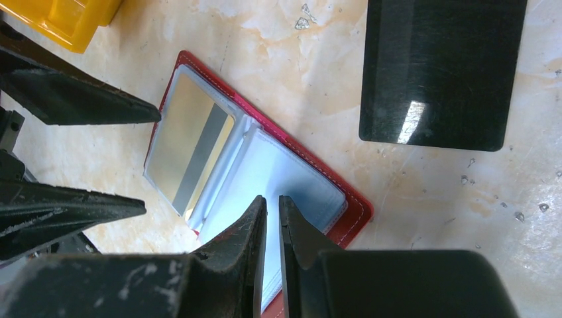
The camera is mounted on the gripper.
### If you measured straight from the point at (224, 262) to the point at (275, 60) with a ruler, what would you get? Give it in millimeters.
Roughly 115mm

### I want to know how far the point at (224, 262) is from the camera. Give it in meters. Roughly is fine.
Roughly 0.07m

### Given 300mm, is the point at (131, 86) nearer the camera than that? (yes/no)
Yes

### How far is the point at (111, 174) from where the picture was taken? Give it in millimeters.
Roughly 276mm

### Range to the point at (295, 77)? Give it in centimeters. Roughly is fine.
Roughly 15cm

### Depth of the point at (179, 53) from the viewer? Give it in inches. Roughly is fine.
Roughly 8in

